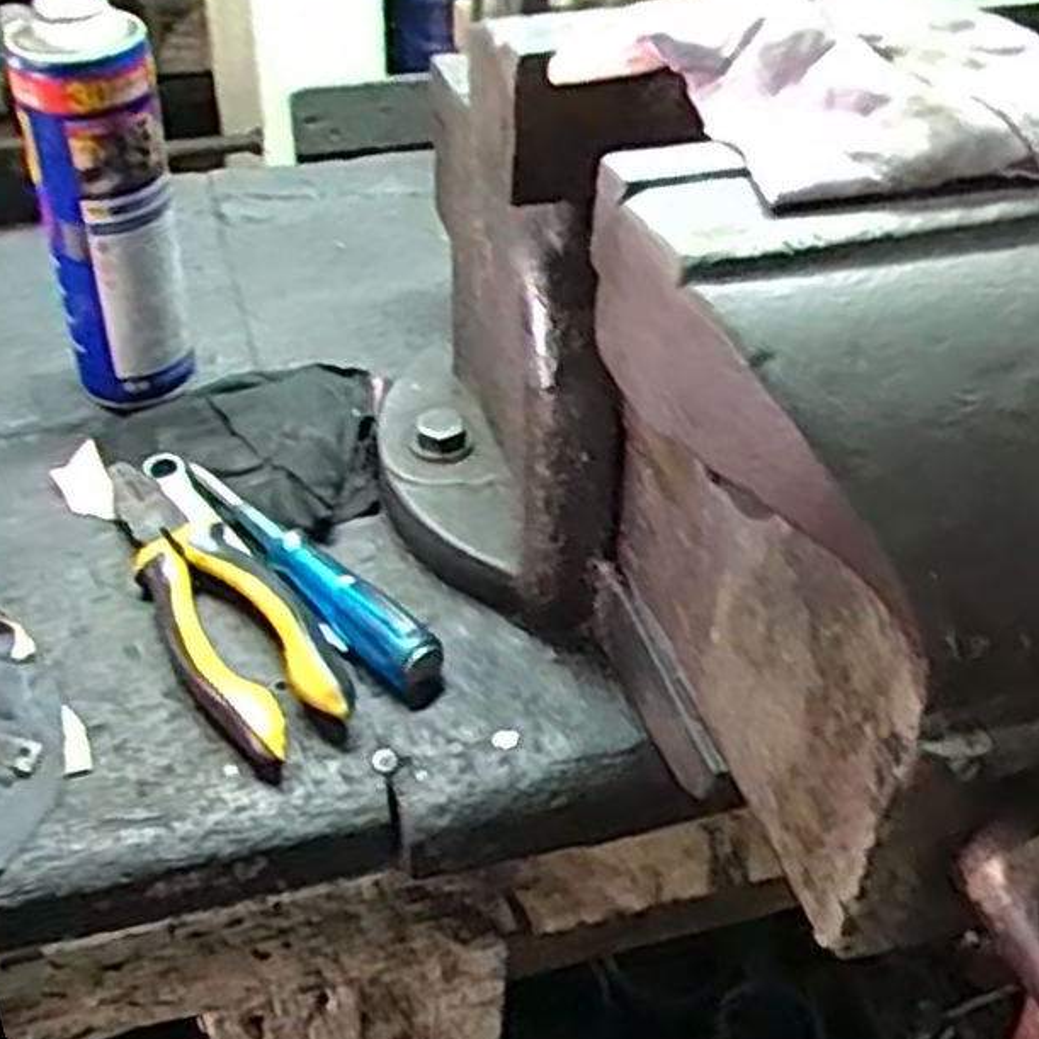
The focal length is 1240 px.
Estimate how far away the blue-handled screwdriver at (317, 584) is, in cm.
57.0
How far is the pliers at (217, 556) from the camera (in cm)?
55.8
